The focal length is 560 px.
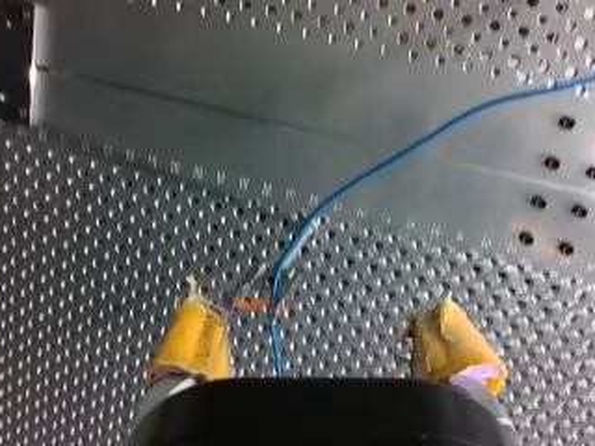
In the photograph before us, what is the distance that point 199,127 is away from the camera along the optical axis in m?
0.457

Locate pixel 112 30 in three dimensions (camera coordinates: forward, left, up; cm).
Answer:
(45.0, 14.5, 15.1)

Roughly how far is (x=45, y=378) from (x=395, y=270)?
362 millimetres

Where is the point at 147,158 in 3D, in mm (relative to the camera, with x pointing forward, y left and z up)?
(473, 125, 53)

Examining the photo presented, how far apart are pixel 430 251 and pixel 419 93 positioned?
0.124 metres

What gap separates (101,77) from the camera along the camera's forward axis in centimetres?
46.2

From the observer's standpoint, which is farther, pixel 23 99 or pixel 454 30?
pixel 23 99

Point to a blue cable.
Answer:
(437, 131)

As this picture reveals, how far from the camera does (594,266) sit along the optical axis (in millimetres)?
422

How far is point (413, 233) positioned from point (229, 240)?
155 millimetres

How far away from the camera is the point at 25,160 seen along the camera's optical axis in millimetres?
496

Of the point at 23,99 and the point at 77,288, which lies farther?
the point at 77,288

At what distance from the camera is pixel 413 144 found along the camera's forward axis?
425mm

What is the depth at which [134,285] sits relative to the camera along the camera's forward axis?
1.666 ft

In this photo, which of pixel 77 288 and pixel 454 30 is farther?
pixel 77 288

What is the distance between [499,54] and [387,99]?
0.272 ft

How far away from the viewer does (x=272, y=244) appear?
0.471 m

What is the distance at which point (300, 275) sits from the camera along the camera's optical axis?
18.63 inches
